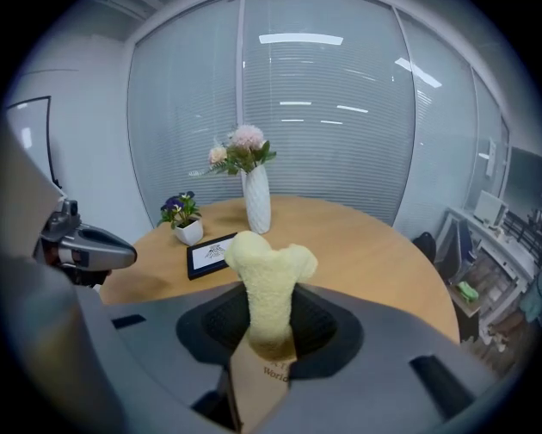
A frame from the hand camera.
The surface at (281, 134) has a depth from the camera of 64.1 cm.
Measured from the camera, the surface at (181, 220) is 32.2 cm away.
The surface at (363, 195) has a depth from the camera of 72.8 cm.
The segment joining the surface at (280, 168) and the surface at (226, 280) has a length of 64.9 cm.
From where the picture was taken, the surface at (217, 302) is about 6.5 cm away.
